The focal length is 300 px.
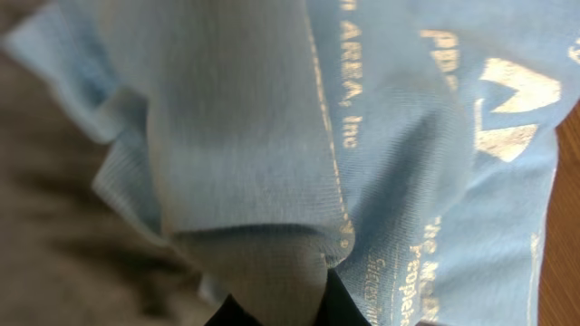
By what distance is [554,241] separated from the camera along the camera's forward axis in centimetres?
27.4

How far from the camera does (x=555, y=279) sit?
0.282m

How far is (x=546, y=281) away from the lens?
0.914ft

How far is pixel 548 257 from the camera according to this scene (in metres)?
0.275

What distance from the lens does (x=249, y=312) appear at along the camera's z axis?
0.060 metres

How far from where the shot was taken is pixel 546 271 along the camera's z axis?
0.277 metres

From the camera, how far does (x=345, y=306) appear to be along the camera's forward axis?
0.062 metres
